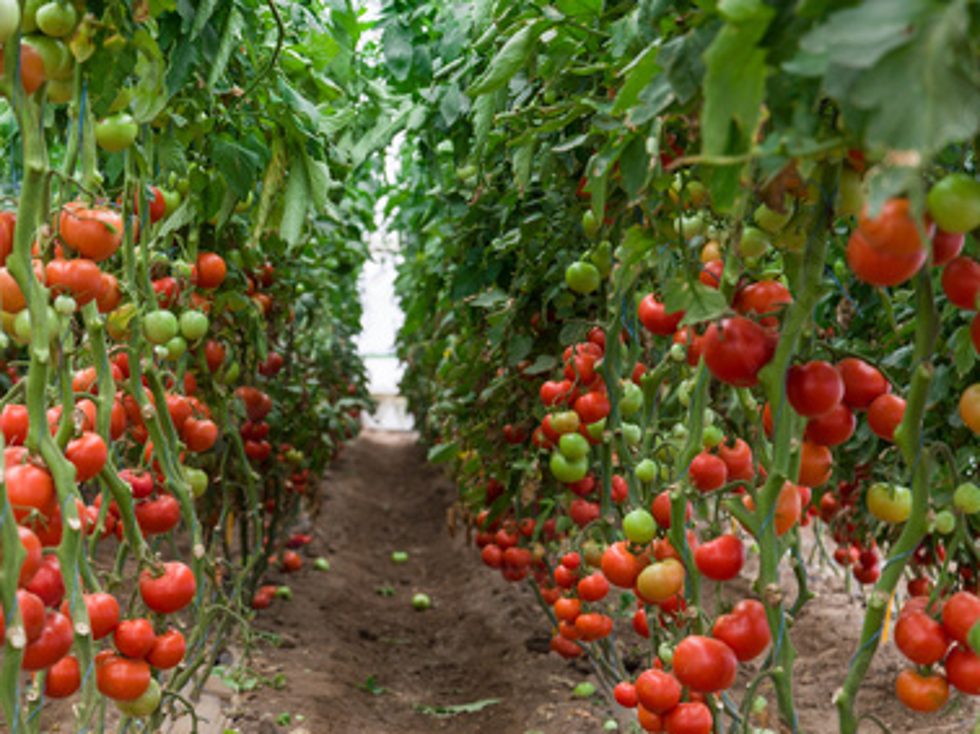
[request] What's the camera depth reading for the green leaf at (x=924, y=86) in metres? Just the number.
[reply] 1.025
